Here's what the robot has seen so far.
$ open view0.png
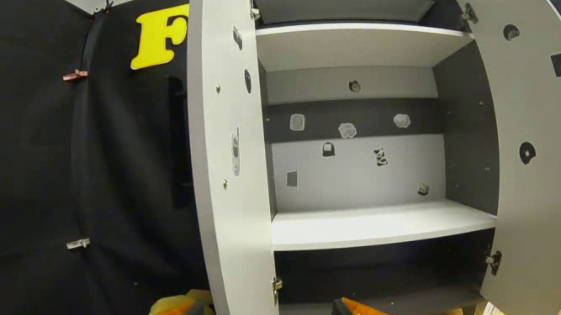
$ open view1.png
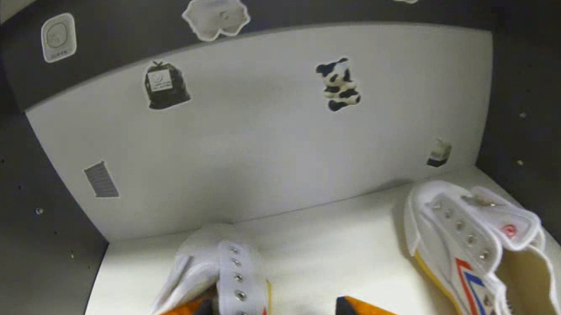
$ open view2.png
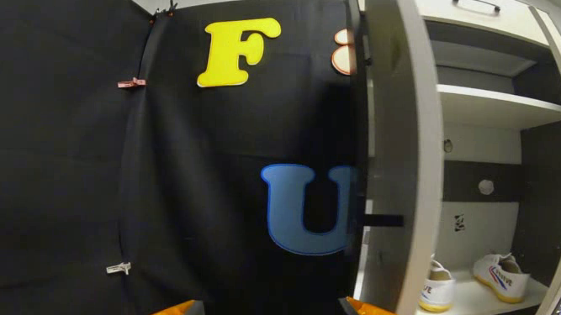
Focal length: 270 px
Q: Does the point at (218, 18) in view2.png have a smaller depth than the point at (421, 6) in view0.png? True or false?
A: false
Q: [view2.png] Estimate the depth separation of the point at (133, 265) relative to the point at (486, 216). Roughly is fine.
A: 8 inches
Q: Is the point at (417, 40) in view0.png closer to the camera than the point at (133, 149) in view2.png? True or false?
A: true
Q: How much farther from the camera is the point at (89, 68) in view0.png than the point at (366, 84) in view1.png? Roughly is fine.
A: 24 inches
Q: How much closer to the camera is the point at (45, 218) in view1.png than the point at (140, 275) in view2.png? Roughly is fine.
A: 23 inches
